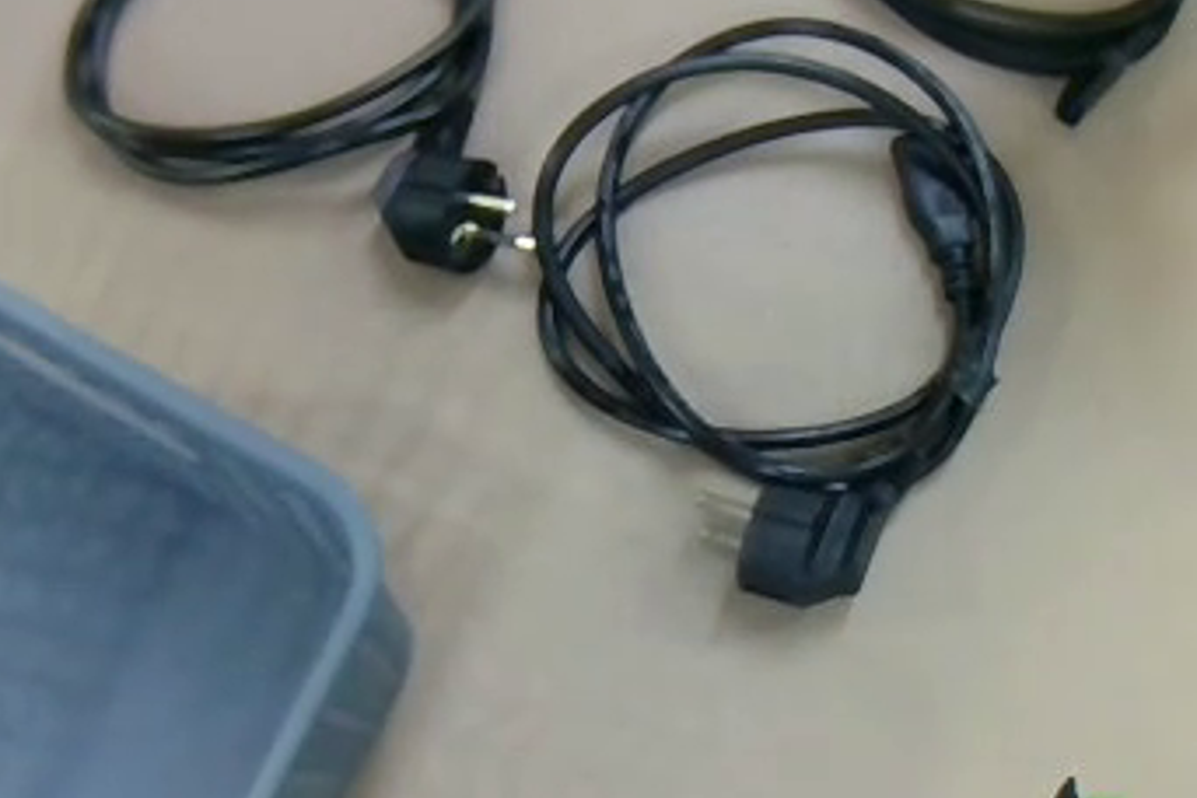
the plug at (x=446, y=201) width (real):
0.038 m.
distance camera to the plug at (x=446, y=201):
0.375 m.
